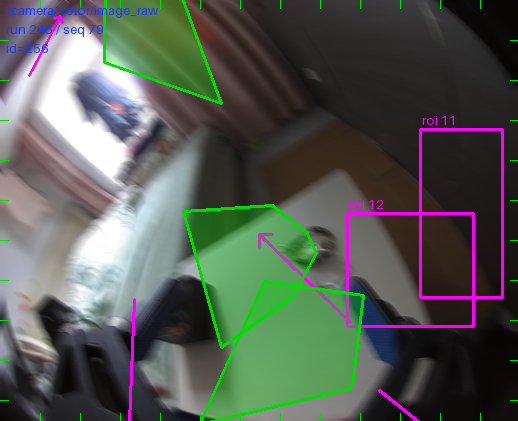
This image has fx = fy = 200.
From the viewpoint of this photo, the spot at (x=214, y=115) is 140.8 cm away.
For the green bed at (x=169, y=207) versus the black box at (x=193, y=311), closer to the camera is the black box.
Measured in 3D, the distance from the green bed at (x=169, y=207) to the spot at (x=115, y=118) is 160.2 cm.
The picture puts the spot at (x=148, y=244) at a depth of 73.8 cm.
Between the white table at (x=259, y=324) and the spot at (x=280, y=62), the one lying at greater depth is the spot at (x=280, y=62).
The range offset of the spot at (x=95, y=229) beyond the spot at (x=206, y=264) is 78.9 cm.
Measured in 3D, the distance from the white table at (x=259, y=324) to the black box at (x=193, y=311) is 11.5 cm.
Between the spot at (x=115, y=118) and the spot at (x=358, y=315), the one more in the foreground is the spot at (x=358, y=315).
